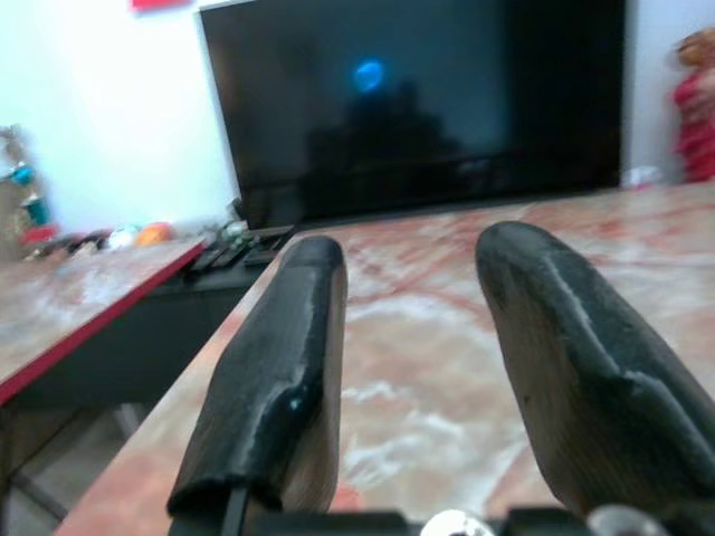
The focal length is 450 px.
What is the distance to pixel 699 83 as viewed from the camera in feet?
3.502

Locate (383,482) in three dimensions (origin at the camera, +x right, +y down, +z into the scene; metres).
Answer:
(0.017, 0.129, 0.262)

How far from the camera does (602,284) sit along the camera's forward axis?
0.070 m

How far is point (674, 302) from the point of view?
0.424 meters

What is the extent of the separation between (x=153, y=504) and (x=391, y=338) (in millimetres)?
231

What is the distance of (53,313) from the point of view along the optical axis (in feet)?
2.427

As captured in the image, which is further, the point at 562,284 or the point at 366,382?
the point at 366,382

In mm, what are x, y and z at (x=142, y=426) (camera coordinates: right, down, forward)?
(-164, 125, 344)

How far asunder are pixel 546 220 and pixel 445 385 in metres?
0.515

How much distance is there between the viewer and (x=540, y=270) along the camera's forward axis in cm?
7.5

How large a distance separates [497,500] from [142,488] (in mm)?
217

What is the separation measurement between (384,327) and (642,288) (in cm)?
27.0

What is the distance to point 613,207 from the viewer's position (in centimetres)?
81.4

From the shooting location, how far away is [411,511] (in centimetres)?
24.1

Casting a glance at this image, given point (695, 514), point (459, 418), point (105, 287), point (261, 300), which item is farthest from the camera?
point (105, 287)

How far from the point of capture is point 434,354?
387 millimetres

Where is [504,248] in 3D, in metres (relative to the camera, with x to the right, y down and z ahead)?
(0.029, -0.003, 0.087)

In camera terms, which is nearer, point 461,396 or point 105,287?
point 461,396

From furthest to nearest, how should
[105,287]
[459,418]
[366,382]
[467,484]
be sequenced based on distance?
[105,287] > [366,382] > [459,418] > [467,484]

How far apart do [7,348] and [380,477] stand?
1.998 ft

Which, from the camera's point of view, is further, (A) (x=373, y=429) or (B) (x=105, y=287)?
(B) (x=105, y=287)

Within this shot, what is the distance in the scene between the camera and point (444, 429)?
29.8cm
